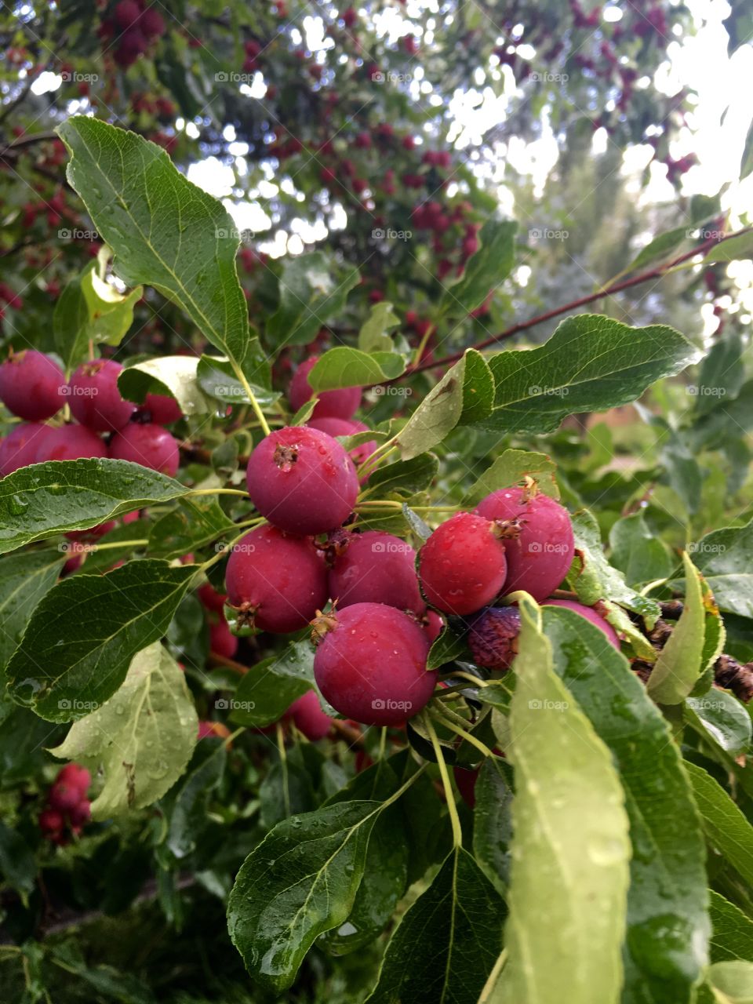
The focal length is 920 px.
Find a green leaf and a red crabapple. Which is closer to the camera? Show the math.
Green leaf: at (164, 232), depth ≈ 21.5 cm
Red crabapple: at (372, 663), depth ≈ 17.7 cm
Compare the depths: 17.7 < 21.5
Closer to the camera: red crabapple
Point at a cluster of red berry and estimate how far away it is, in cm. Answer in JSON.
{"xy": [67, 804], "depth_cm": 46.6}
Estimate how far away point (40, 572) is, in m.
0.26
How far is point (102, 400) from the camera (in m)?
0.25
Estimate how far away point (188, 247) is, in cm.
21.8
